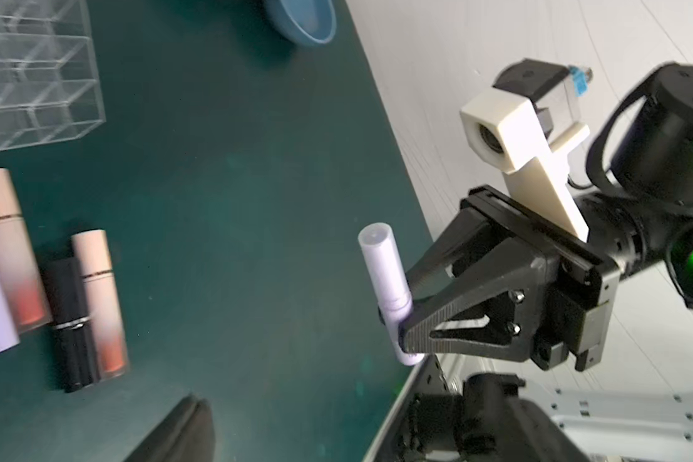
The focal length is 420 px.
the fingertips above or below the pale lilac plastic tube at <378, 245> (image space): below
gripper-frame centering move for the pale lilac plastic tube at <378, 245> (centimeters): 1 right; 2 down
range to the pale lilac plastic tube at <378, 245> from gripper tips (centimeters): 10
